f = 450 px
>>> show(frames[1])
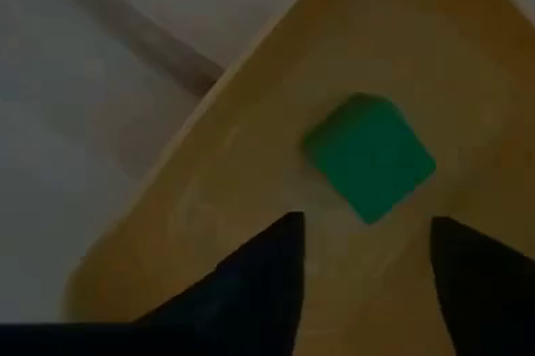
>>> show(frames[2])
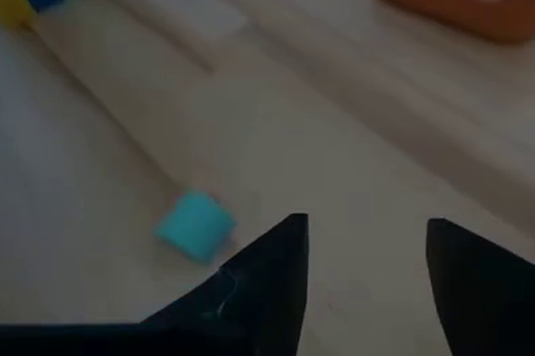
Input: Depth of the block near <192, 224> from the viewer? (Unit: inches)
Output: Approx. 9.6 inches.
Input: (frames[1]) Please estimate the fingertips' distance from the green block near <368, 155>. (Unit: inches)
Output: Approx. 1.5 inches.
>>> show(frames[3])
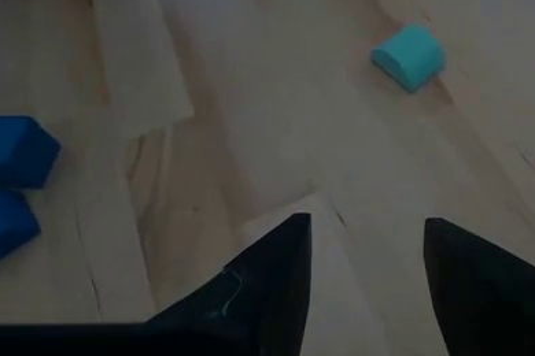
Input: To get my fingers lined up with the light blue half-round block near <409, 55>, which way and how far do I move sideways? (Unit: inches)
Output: 1.3 inches to the right.
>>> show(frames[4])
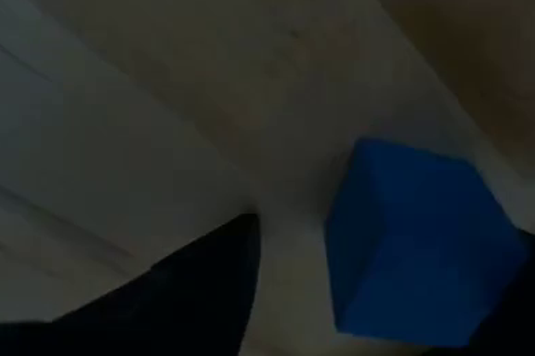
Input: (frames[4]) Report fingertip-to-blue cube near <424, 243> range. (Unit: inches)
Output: Approx. 1.1 inches.
